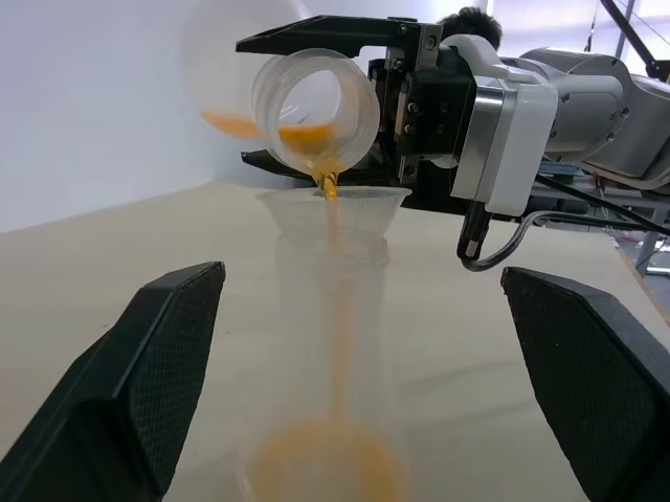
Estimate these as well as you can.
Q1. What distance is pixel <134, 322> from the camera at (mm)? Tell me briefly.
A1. Pixel <134, 322> has a depth from the camera of 67 mm.

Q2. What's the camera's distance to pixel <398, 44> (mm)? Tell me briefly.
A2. Along the camera's viewing axis, pixel <398, 44> is 176 mm out.

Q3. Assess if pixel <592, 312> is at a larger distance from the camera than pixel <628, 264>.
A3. nope

